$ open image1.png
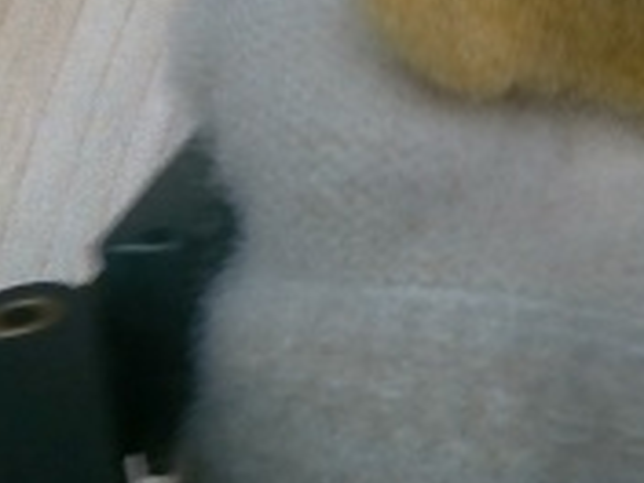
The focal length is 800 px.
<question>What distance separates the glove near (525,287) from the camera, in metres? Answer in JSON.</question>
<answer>{"result_m": 0.072}</answer>
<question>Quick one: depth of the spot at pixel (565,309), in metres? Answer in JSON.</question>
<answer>{"result_m": 0.071}</answer>
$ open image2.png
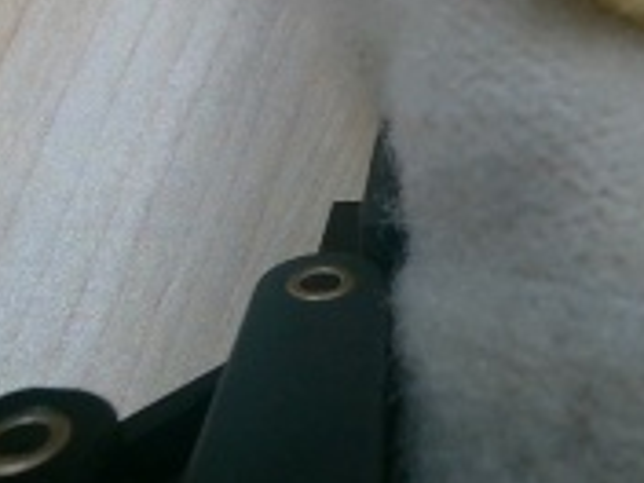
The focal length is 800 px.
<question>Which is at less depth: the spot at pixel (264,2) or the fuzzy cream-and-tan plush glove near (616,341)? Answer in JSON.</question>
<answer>{"result": "fuzzy cream-and-tan plush glove near (616,341)"}</answer>
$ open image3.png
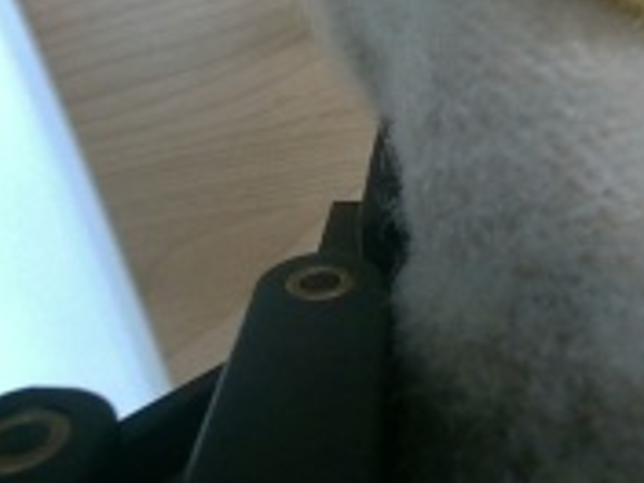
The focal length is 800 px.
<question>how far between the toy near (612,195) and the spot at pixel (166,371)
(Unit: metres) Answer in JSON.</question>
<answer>{"result_m": 0.187}</answer>
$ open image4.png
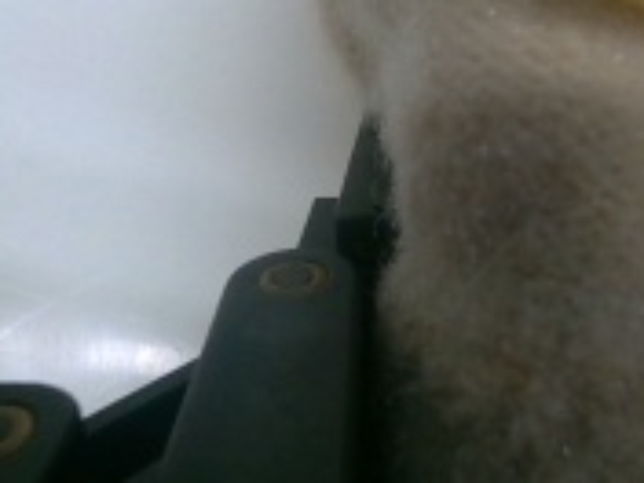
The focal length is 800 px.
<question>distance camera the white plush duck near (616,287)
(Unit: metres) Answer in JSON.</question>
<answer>{"result_m": 0.060}</answer>
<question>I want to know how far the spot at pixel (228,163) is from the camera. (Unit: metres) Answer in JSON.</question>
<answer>{"result_m": 0.140}</answer>
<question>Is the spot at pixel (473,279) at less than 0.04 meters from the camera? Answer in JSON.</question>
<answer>{"result": false}</answer>
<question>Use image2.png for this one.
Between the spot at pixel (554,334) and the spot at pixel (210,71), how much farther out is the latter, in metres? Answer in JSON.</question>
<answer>{"result_m": 0.064}</answer>
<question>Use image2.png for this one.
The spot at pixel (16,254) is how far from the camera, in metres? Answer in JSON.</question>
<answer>{"result_m": 0.119}</answer>
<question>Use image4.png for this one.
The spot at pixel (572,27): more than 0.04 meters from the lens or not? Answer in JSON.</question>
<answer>{"result": true}</answer>
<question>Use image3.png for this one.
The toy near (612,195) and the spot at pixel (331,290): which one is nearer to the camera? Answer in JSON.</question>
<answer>{"result": "toy near (612,195)"}</answer>
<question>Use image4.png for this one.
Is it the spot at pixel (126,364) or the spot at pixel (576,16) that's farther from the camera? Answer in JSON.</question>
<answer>{"result": "spot at pixel (126,364)"}</answer>
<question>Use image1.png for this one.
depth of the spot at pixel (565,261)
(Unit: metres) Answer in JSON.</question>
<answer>{"result_m": 0.072}</answer>
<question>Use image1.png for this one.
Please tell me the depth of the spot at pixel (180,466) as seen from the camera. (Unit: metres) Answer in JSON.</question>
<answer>{"result_m": 0.079}</answer>
